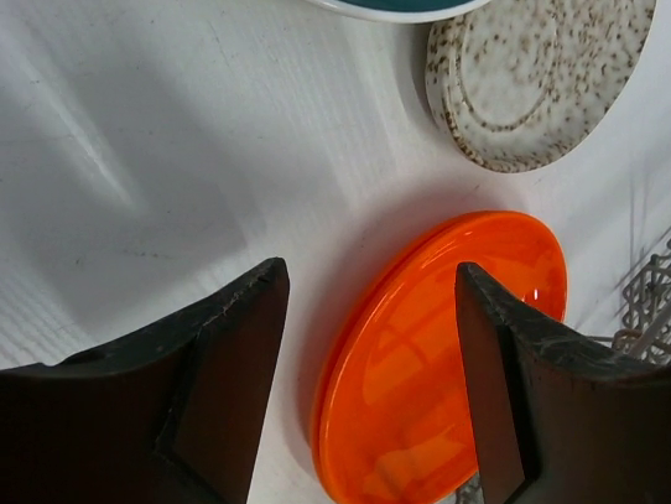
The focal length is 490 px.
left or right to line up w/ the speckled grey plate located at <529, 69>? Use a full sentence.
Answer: Measured against the claw, the speckled grey plate located at <529, 69> lies right.
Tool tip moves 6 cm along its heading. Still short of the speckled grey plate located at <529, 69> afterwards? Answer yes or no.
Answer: yes
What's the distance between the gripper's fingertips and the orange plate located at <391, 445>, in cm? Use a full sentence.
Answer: Measured from the fingertips, the orange plate located at <391, 445> is 11.4 cm away.
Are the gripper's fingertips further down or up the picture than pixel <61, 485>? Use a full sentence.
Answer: In the picture, the gripper's fingertips appear further up.
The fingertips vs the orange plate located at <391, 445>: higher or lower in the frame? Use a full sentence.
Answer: In the frame, the fingertips appear higher than the orange plate located at <391, 445>.
